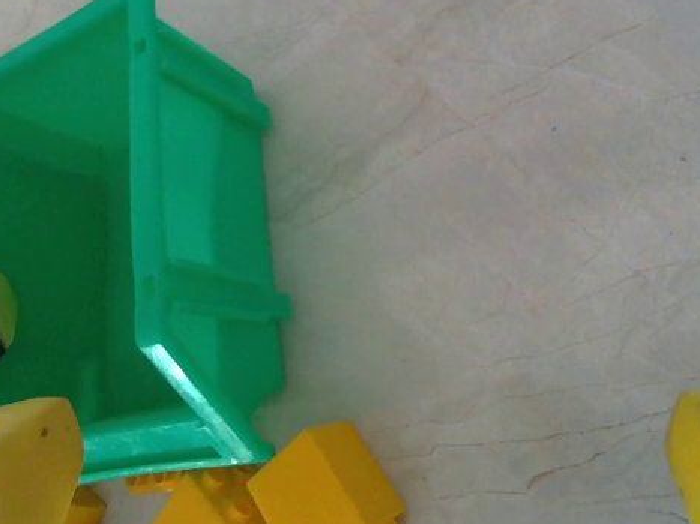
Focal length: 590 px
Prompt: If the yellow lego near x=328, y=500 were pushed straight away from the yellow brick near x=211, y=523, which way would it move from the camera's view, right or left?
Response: right

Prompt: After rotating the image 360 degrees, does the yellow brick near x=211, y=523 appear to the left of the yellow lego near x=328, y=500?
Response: yes

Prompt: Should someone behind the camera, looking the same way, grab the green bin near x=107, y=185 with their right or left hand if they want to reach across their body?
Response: right

